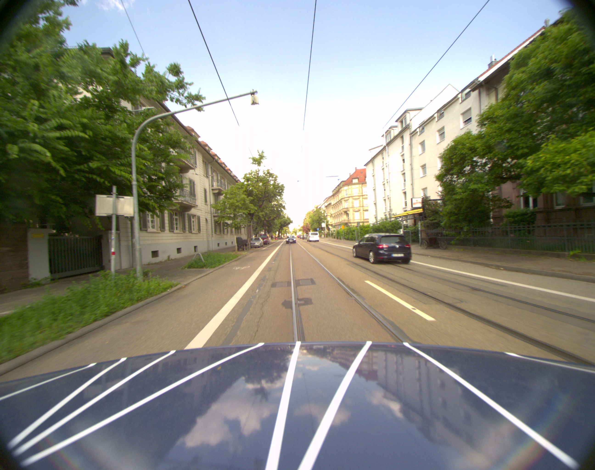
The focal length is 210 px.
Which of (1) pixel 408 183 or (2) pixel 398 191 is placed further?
(2) pixel 398 191

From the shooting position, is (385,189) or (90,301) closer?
(90,301)

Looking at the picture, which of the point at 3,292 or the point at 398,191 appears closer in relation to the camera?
the point at 3,292

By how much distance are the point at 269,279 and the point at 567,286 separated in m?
9.36

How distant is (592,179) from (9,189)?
16.4 m

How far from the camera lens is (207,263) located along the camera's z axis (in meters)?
12.0

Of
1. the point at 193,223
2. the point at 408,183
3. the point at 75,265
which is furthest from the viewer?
the point at 408,183

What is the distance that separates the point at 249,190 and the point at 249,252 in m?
7.01

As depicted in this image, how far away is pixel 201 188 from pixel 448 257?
22.1 meters

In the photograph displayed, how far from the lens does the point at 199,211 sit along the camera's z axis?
21.0 metres

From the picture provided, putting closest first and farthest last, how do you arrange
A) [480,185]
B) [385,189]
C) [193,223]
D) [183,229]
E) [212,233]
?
[480,185] < [183,229] < [193,223] < [212,233] < [385,189]

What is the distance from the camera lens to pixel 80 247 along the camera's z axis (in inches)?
429

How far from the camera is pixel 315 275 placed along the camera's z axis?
878cm

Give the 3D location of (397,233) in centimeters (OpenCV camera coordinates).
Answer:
(998, -42, 2119)

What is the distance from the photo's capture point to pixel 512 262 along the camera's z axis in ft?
31.5

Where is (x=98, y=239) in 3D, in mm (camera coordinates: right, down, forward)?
(-9846, 101, 10276)

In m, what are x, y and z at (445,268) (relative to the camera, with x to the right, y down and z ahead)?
(6.71, 1.42, 9.55)

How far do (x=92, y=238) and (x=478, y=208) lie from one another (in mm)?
21499

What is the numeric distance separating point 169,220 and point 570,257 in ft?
71.0

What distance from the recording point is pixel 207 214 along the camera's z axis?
23636mm

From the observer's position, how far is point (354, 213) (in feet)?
203

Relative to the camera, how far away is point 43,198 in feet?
22.4

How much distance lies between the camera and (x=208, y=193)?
2429cm
